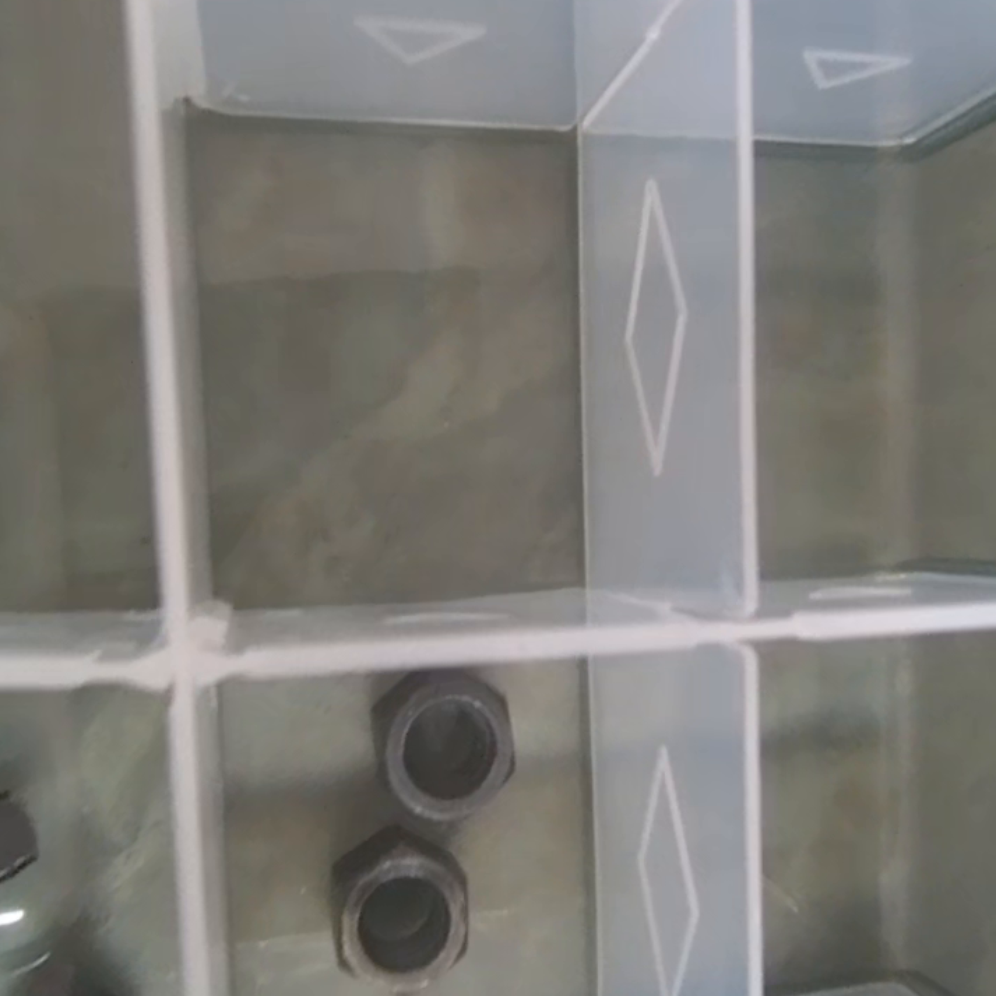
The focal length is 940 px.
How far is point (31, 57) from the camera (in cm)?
13.7
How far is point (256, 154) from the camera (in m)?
0.146
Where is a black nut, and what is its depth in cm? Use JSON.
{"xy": [401, 896], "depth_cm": 15.2}
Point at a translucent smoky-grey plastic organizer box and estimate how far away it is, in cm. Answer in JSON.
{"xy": [252, 203], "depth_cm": 14.6}
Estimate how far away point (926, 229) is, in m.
0.169
